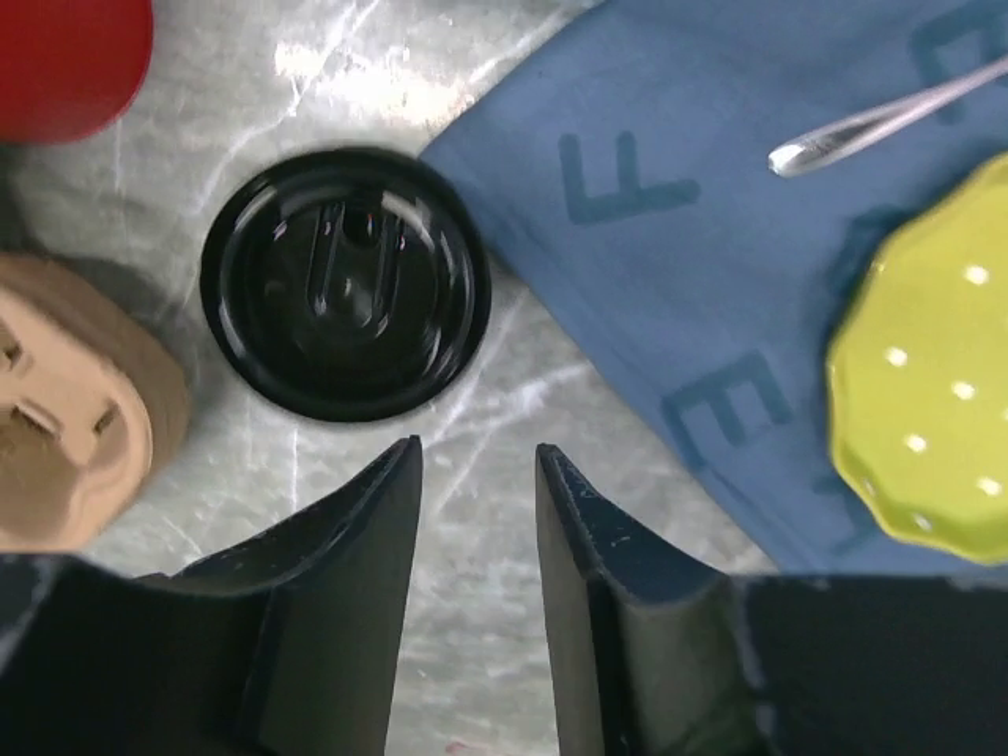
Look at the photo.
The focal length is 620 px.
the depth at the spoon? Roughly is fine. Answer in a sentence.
From the viewpoint of this photo, the spoon is 25 cm away.
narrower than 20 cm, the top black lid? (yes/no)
yes
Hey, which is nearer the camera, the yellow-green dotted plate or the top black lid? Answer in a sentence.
Between the yellow-green dotted plate and the top black lid, the one more in the foreground is the top black lid.
